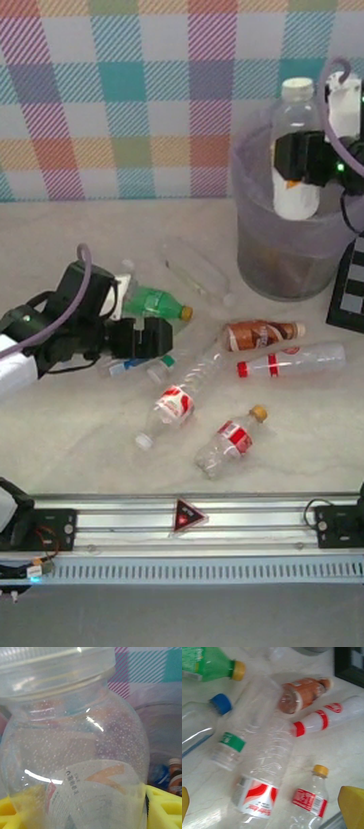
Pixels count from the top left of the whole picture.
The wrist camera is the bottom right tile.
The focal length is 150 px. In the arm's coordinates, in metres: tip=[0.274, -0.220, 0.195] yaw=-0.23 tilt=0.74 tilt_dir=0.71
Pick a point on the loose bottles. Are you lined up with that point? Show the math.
Loose bottles: at (256, 772)
Spot straight below the gripper: (212, 771)
Gap right in the image ≈ 0.054 m
Gap up in the image ≈ 0.000 m
Image right, in the arm's axes = (cos(yaw), sin(yaw)) = (cos(-0.23), sin(-0.23)) = (0.974, -0.228)
Image up, in the arm's axes = (-sin(yaw), cos(yaw)) = (0.228, 0.974)
Move = gap right * image right + gap up * image up = 0.054 * (0.974, -0.228) + 0.000 * (0.228, 0.974) = (0.053, -0.012) m
New position = tip + move = (0.274, -0.220) + (0.053, -0.012) = (0.327, -0.232) m
Distance to move = sqrt(0.053^2 + (-0.012)^2) = 0.054 m
Lined up (within 0.02 m)? 0.054 >= 0.02, so no
